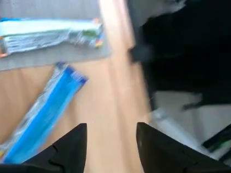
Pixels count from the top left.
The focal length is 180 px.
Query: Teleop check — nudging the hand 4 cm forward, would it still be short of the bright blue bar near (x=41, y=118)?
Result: yes
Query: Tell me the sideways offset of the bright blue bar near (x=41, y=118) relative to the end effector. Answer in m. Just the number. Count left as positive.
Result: 0.073
